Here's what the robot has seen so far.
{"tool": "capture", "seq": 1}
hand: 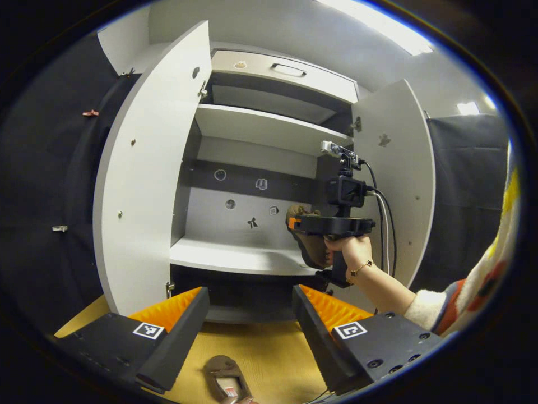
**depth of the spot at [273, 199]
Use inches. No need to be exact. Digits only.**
27

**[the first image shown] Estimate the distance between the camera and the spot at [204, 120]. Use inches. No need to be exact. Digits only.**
19

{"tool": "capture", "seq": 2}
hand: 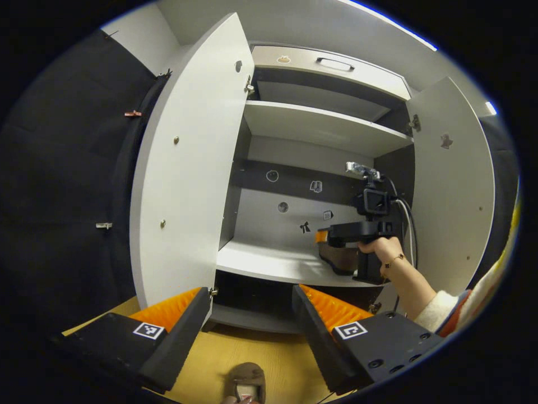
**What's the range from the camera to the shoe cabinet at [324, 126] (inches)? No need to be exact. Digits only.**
18

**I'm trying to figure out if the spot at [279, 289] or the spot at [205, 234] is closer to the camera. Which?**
spot at [205, 234]

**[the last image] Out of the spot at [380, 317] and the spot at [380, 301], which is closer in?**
spot at [380, 317]

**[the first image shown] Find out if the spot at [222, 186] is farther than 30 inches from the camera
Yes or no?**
no

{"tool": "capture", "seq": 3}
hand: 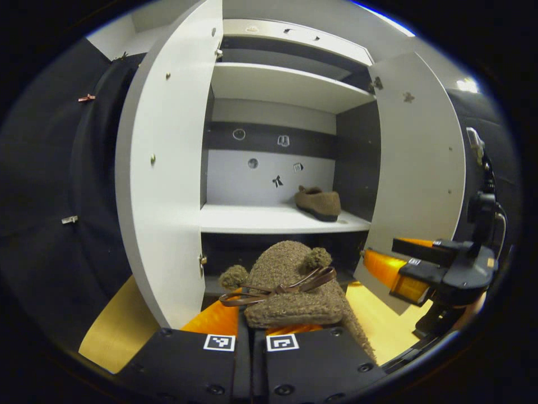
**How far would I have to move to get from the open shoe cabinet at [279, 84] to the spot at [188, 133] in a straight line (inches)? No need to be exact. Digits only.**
15

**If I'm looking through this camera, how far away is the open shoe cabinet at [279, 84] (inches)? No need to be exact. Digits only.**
17

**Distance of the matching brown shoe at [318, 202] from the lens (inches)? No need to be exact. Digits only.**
19

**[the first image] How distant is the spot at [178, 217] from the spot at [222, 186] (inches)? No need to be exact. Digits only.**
9

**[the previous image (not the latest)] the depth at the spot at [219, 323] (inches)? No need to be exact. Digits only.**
18

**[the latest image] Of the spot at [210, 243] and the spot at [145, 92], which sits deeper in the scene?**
spot at [210, 243]

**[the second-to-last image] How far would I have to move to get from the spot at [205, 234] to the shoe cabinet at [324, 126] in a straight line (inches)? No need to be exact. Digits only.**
18

